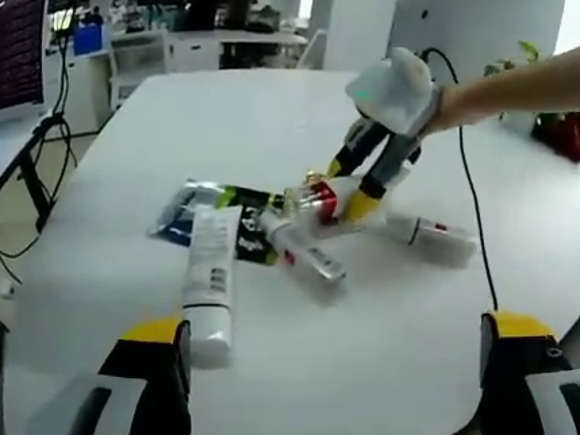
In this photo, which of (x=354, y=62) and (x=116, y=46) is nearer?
(x=116, y=46)

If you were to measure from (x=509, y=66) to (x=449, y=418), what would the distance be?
3.659ft

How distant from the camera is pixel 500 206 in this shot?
40.4 centimetres

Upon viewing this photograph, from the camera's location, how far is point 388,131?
30.4 cm

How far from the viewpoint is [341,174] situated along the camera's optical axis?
35.6 centimetres

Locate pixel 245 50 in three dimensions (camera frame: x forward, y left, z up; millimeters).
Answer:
(2430, 487, 1595)

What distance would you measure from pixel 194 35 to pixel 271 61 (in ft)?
2.748

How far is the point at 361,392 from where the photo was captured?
0.197 meters

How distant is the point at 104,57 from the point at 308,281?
2.320m

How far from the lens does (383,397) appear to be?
19.2 centimetres

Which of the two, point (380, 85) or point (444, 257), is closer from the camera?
point (380, 85)

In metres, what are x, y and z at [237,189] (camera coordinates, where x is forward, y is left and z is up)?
(0.391, 0.073, 0.037)

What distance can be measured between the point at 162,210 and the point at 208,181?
0.284 ft

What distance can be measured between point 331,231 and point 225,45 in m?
2.355

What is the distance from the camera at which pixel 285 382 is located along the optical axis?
204 mm

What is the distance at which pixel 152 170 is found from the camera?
0.424 m

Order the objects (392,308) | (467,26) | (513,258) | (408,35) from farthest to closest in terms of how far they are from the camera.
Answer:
1. (408,35)
2. (467,26)
3. (513,258)
4. (392,308)

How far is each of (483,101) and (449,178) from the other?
25.7 cm

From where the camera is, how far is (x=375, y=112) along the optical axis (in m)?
0.240

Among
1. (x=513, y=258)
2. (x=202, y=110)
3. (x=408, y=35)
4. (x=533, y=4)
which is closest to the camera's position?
(x=513, y=258)

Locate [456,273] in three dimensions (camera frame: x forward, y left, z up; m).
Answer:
(0.293, -0.192, -0.071)

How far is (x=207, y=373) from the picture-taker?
205 millimetres
